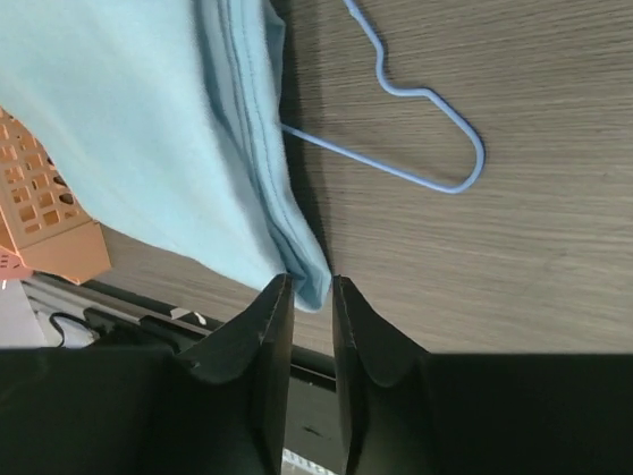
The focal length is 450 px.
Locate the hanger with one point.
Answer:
[481, 159]

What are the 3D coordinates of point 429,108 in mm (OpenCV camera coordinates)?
(62, -71, 243)

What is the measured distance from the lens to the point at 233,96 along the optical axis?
236 mm

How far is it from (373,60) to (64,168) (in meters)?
0.299

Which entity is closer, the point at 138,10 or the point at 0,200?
the point at 138,10

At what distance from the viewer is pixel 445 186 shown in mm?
253

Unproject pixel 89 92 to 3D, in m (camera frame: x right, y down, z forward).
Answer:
(-0.145, -0.093, 0.280)

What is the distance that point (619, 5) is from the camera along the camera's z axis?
18.0cm

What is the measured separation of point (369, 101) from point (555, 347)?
18.2 centimetres

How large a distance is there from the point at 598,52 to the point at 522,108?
0.038 metres

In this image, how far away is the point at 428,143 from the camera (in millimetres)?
252

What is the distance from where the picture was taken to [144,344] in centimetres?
54.6

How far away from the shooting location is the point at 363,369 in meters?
0.069

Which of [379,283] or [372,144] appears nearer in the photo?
[372,144]

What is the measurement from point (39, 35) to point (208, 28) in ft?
0.426

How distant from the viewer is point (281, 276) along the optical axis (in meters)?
0.142

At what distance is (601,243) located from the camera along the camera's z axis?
0.222 meters
